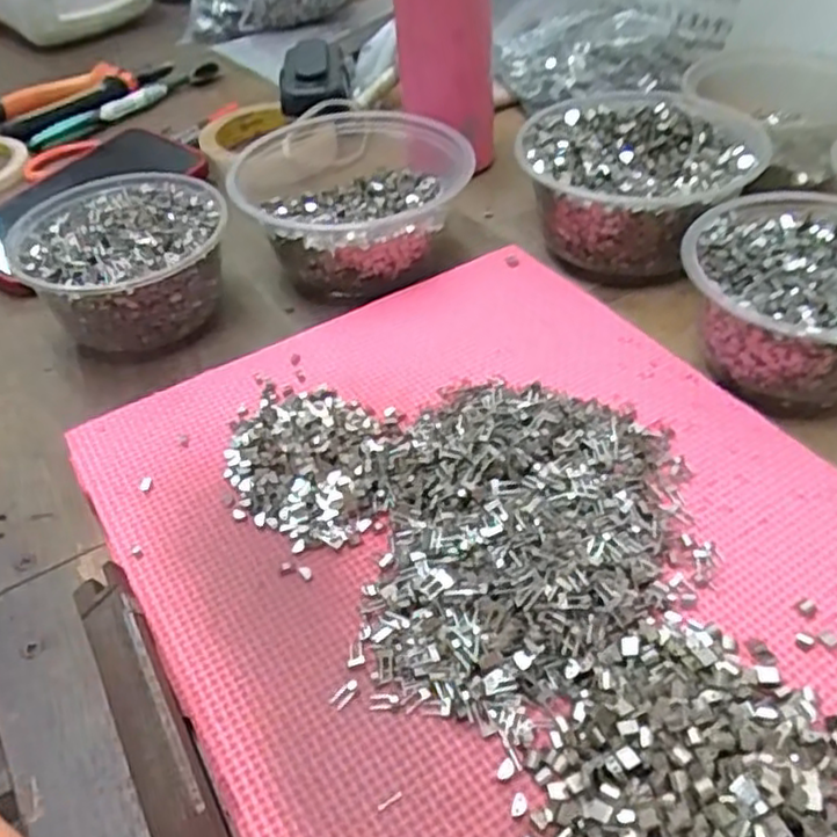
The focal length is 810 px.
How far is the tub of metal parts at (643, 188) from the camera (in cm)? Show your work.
Edges: (515, 155), (772, 155)
Actual size ≈ 15.1 cm
Size in pixels = 772 − 515 = 257 px
Distance from the camera = focal length × actual size ÷ size in pixels = 810 × 15.1 ÷ 257 = 47.6 cm
